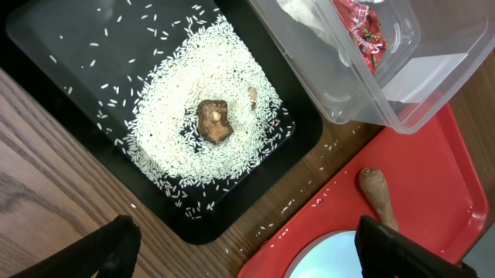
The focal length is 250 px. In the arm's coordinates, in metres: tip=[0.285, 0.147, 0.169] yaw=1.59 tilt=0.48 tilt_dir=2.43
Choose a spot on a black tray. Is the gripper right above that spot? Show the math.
Black tray: pixel (199, 231)
Where the gripper would land: (191, 154)
Error right in the picture ≈ 0.006 m
Error up in the picture ≈ -0.080 m
Picture right, in the arm's axes = (cos(yaw), sin(yaw)) = (cos(1.59), sin(1.59)) = (-0.019, 1.000)
Picture up, in the arm's axes = (-sin(yaw), cos(yaw)) = (-1.000, -0.019)
Move = error right × picture right + error up × picture up = 0.006 × (-0.019, 1.000) + (-0.080) × (-1.000, -0.019) = (0.080, 0.008) m
New position = tip + move = (0.285, 0.147) + (0.080, 0.008) = (0.365, 0.155) m
Length of the move = √(0.080² + 0.008²) = 0.080 m
Lined up (within 0.02 m)? 0.080 ≥ 0.02, so no
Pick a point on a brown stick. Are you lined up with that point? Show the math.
Brown stick: pixel (372, 181)
Where the gripper would land: (191, 154)
Error right in the picture ≈ 0.225 m
Error up in the picture ≈ -0.042 m
Picture right, in the arm's axes = (cos(yaw), sin(yaw)) = (cos(1.59), sin(1.59)) = (-0.019, 1.000)
Picture up, in the arm's axes = (-sin(yaw), cos(yaw)) = (-1.000, -0.019)
Move = error right × picture right + error up × picture up = 0.225 × (-0.019, 1.000) + (-0.042) × (-1.000, -0.019) = (0.038, 0.226) m
New position = tip + move = (0.285, 0.147) + (0.038, 0.226) = (0.323, 0.373) m
Length of the move = √(0.038² + 0.226²) = 0.229 m
Lined up (within 0.02 m)? 0.229 ≥ 0.02, so no
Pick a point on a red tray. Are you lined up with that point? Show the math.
Red tray: pixel (421, 159)
Where the gripper would land: (191, 154)
Error right in the picture ≈ 0.352 m
Error up in the picture ≈ -0.026 m
Picture right, in the arm's axes = (cos(yaw), sin(yaw)) = (cos(1.59), sin(1.59)) = (-0.019, 1.000)
Picture up, in the arm's axes = (-sin(yaw), cos(yaw)) = (-1.000, -0.019)
Move = error right × picture right + error up × picture up = 0.352 × (-0.019, 1.000) + (-0.026) × (-1.000, -0.019) = (0.019, 0.352) m
New position = tip + move = (0.285, 0.147) + (0.019, 0.352) = (0.304, 0.499) m
Length of the move = √(0.019² + 0.352²) = 0.353 m
Lined up (within 0.02 m)? 0.353 ≥ 0.02, so no
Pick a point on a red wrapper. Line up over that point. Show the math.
Red wrapper: pixel (356, 14)
Where the gripper would land: (191, 154)
Error right in the picture ≈ 0.178 m
Error up in the picture ≈ 0.154 m
Picture right, in the arm's axes = (cos(yaw), sin(yaw)) = (cos(1.59), sin(1.59)) = (-0.019, 1.000)
Picture up, in the arm's axes = (-sin(yaw), cos(yaw)) = (-1.000, -0.019)
Move = error right × picture right + error up × picture up = 0.178 × (-0.019, 1.000) + 0.154 × (-1.000, -0.019) = (-0.157, 0.175) m
New position = tip + move = (0.285, 0.147) + (-0.157, 0.175) = (0.128, 0.322) m
Length of the move = √((-0.157)² + 0.175²) = 0.235 m
Already lined up (within 0.02 m)? 0.235 ≥ 0.02, so no
